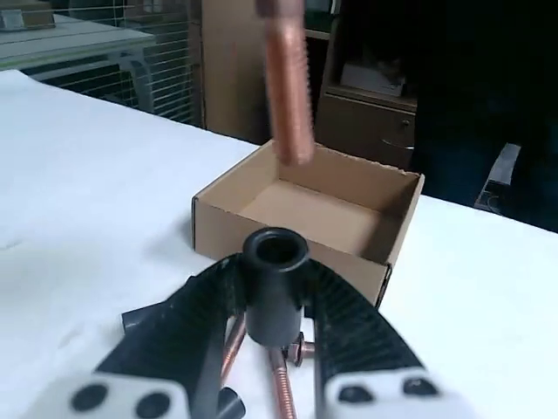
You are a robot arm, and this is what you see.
The sleeve at [274, 305] — depth? Roughly 126 millimeters.
Estimate depth: the spot at pixel [338, 297]. Approximately 113 millimeters.
Check which of the spot at pixel [362, 187] and the spot at pixel [378, 395] is farther from the camera. The spot at pixel [362, 187] is farther.
